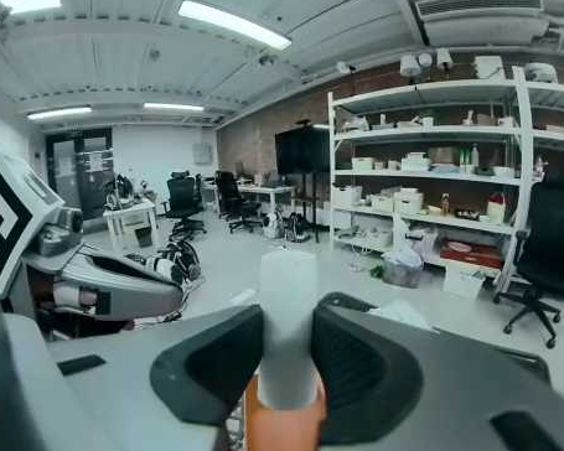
Query: Give me the range from the camera to point (233,78). Use feet. Return JSON.
Result: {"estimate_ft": 9.2}
Query: is point (176,98) closer than 5 ft to the camera
Return JSON.
Result: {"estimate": false}
Query: Less than 10 ft from the camera: is that where point (184,244) is? Return JSON.
Result: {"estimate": true}
Query: For this image, is point (200,222) less than 9 ft away from the camera? Return JSON.
Result: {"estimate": false}
Query: quick q: point (446,295) under 10 ft from the cam? Return JSON.
Result: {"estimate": true}
Query: Which has the lower depth value, point (236,239) or point (340,115)? Return JSON.
Result: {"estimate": "point (340,115)"}
